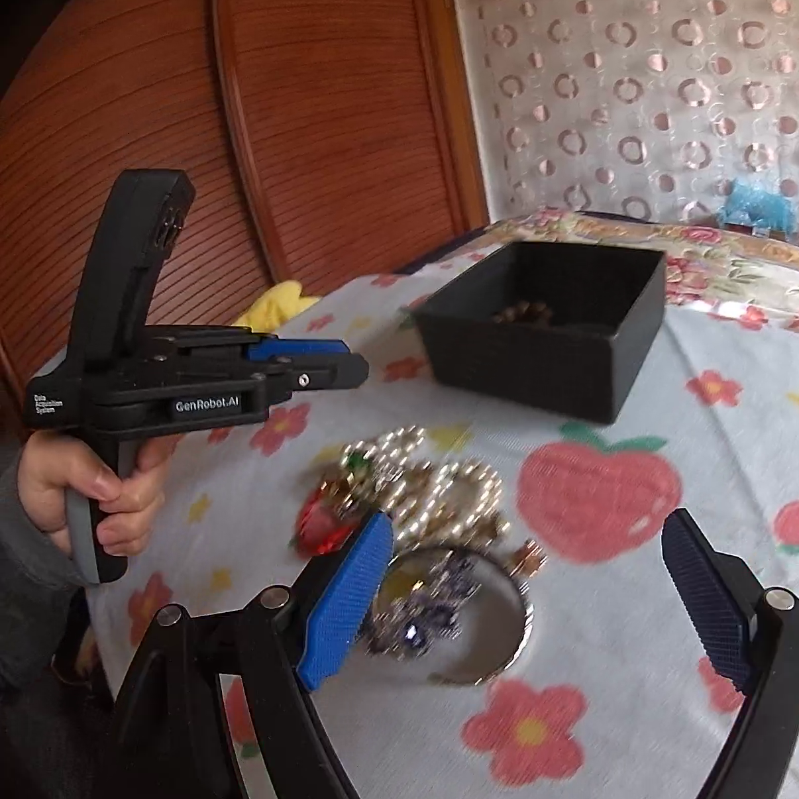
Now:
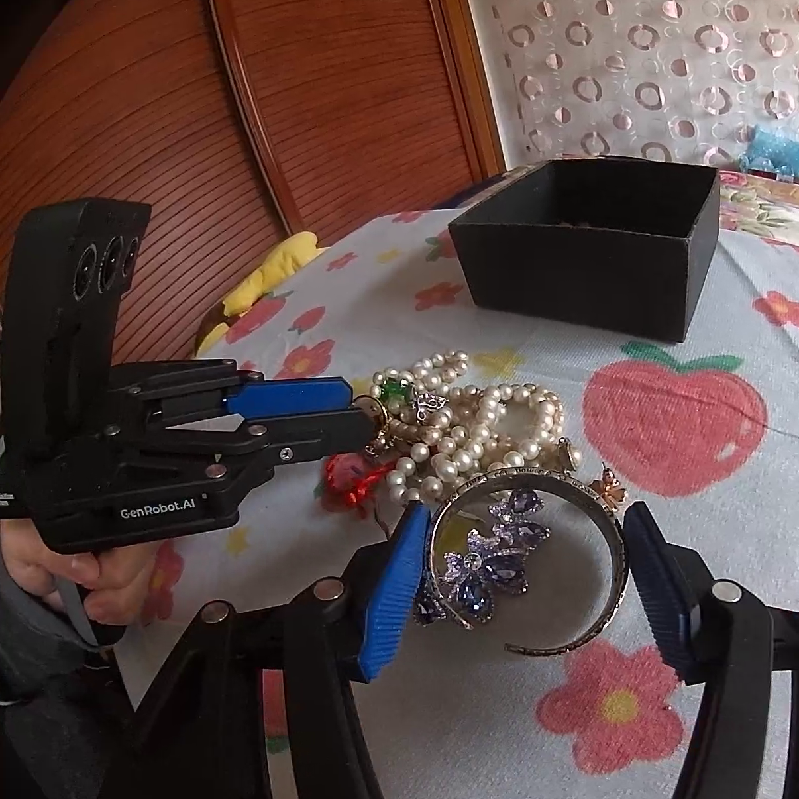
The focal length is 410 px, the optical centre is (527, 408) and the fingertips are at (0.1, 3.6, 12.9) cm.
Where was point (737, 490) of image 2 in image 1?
[644, 559]
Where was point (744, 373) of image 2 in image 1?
[665, 453]
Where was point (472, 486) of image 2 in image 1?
[418, 548]
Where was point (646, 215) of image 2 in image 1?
[594, 300]
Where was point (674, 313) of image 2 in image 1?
[604, 400]
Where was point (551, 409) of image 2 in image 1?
[489, 484]
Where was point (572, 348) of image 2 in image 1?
[515, 428]
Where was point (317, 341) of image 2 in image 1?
[295, 404]
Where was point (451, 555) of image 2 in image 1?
[397, 602]
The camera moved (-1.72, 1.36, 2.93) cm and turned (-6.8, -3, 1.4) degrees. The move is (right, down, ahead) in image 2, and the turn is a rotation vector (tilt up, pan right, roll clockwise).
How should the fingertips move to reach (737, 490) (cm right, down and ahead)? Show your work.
Same point in image 1: (644, 559)
Lens distortion: too large to triangulate
Depth ≈ 13.1 cm
Right of the camera ≈ 7.6 cm
Down from the camera ≈ 2.9 cm
From the fingertips = (right, down, depth) − fingertips = (7.6, 2.9, 13.1) − (0.1, 3.6, 12.9) = (7.5, -0.7, 0.2) cm
Between the fingers? no
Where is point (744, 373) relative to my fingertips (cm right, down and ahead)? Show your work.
Same point in image 1: (665, 453)
Lens distortion: too large to triangulate
Depth ≈ 16.6 cm
Right of the camera ≈ 9.8 cm
Down from the camera ≈ -1.6 cm
From the fingertips = (right, down, depth) − fingertips = (9.8, -1.6, 16.6) − (0.1, 3.6, 12.9) = (9.7, -5.2, 3.7) cm
Between the fingers? no
